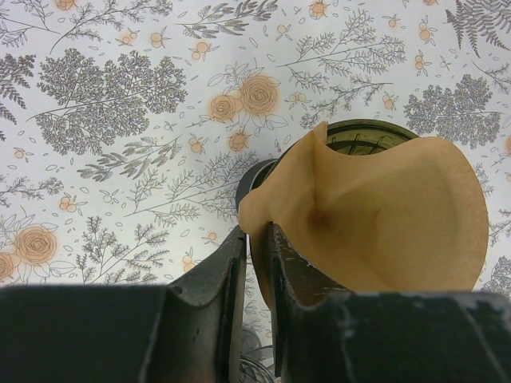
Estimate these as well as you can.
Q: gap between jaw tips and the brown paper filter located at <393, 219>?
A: Around 7.7 cm.
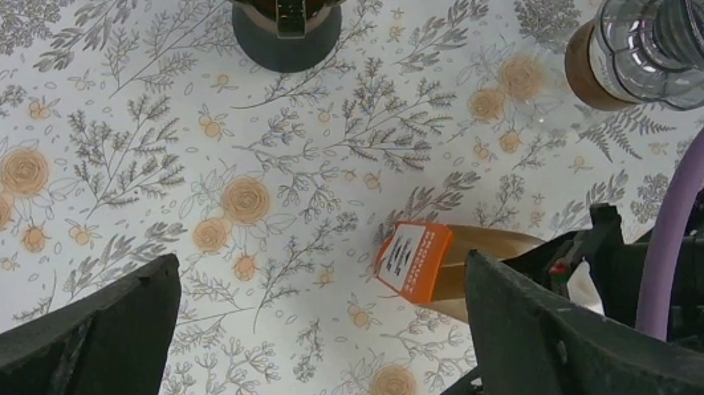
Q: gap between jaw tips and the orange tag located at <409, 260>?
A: Around 20.1 cm.
